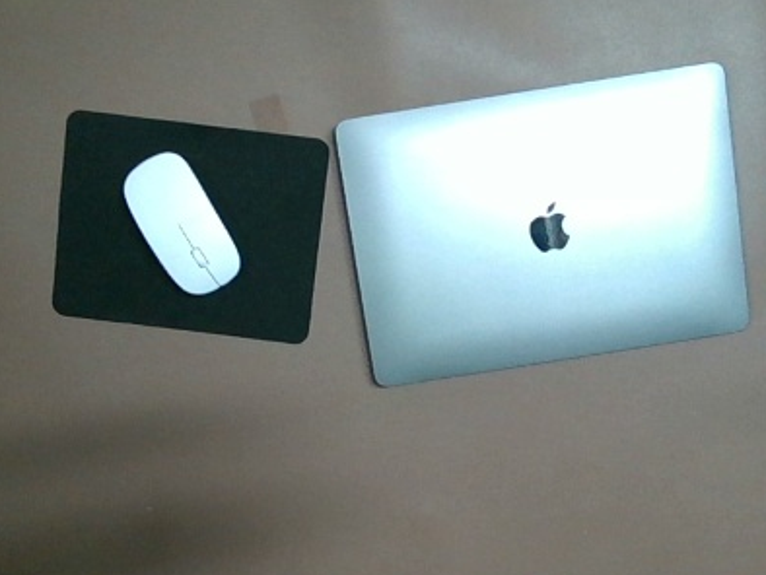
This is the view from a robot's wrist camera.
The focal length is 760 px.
Input: Does the silver-grey laptop fit in 0.37 metres of space side to side? Reply YES or NO.
Output: YES
Input: Give the true size of the silver-grey laptop along its longest axis.
Output: 0.303 metres
Input: How far does the camera sit from the silver-grey laptop?
Output: 0.589 metres
